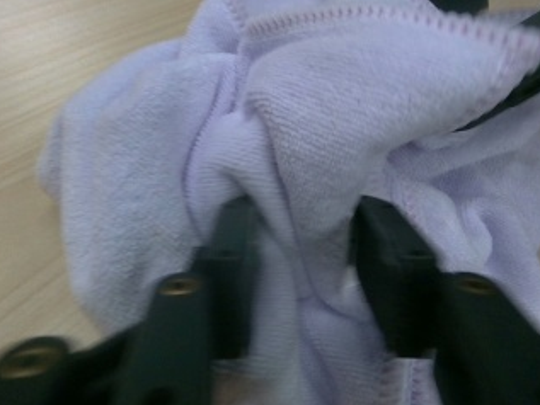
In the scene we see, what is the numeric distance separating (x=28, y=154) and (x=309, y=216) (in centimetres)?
12.6

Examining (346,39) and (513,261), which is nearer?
(346,39)

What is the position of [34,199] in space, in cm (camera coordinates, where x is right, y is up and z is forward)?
(-9.1, 0.1, 14.3)

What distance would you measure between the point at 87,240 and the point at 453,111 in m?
0.095

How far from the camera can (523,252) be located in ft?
0.459

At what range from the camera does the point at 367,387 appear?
94mm

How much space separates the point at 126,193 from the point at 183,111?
0.029m

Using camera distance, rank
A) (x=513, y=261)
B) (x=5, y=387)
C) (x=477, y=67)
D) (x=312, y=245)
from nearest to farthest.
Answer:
(x=5, y=387), (x=477, y=67), (x=312, y=245), (x=513, y=261)

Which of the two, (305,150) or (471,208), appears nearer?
(305,150)

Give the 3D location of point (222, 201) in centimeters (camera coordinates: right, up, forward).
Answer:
(-1.3, 0.0, 10.0)

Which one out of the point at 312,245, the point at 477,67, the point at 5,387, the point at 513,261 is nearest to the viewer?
the point at 5,387

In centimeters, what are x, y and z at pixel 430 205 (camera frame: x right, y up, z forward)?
(5.5, -0.1, 12.6)

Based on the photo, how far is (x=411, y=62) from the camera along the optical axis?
0.278ft

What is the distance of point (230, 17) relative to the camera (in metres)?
0.131

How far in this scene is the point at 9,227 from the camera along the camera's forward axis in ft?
0.446

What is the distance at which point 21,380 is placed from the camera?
0.050 meters

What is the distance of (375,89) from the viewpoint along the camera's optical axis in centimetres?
8.6

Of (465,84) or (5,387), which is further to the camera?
(465,84)

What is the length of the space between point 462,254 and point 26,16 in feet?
0.764

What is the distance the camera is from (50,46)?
184 mm

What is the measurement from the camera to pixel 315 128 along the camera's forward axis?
0.087 m

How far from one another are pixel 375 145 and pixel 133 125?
0.206ft

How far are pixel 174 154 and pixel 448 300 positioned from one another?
77 millimetres
